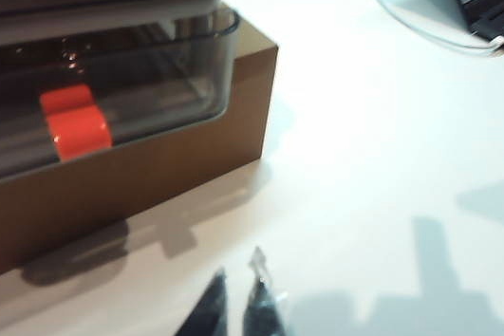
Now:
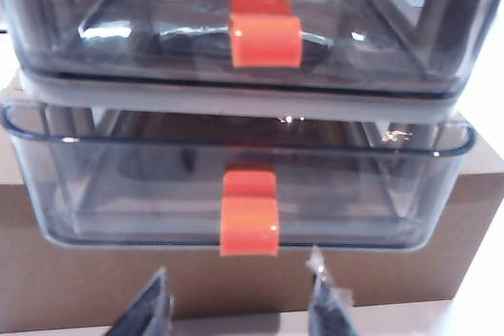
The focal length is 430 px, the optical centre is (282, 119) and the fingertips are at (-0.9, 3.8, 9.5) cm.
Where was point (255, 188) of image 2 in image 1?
[73, 101]
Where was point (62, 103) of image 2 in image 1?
out of view
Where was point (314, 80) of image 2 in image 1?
out of view
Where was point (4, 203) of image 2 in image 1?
out of view
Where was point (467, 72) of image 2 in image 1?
out of view
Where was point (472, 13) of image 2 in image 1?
out of view
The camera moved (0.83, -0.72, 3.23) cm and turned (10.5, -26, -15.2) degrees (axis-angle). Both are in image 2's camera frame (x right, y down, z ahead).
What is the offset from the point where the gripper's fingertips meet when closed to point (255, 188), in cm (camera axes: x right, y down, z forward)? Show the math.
Same point in image 1: (73, 101)
Lens distortion: small
Corrected for the turn = (73, 101) rotated by (-10.5, 26, 15.2) degrees = (281, 154)
Disparity in y = 154 − 188 = -34 px
Pixels from centre = 154 − 119 = 35 px
Depth = (focal length × move down − pixels from centre × move ahead) ÷ disparity = (430 × (-0.72) − 35 × 3.23) ÷ (-34) = (-309.6 − 113.05) ÷ (-34) = -422.65 ÷ (-34) = 12.4 cm
Right of the camera = (x − centre x) × depth ÷ focal length = (255 − 282) × 12.4 ÷ 430 = -0.8 cm
Down from the camera = (y − centre y) × depth ÷ focal length = (188 − 119) × 12.4 ÷ 430 = 2.0 cm
From the fingertips = (right, down, depth) − fingertips = (-0.8, 2.0, 12.4) − (-0.9, 3.8, 9.5) = (0.1, -1.8, 2.9) cm
Is that point where the fingertips would close? no
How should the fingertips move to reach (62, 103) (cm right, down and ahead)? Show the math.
Same point in image 1: out of view, so can't triangulate
Depth by eye ≈ 11.2 cm
Right of the camera = (x − centre x) × depth ÷ focal length = (62 − 282) × 11.2 ÷ 430 = -5.7 cm
Down from the camera = (y − centre y) × depth ÷ focal length = (103 − 119) × 11.2 ÷ 430 = -0.4 cm
From the fingertips = (right, down, depth) − fingertips = (-5.7, -0.4, 11.2) − (-0.9, 3.8, 9.5) = (-4.8, -4.2, 1.7) cm
Is that point where the fingertips would close? no
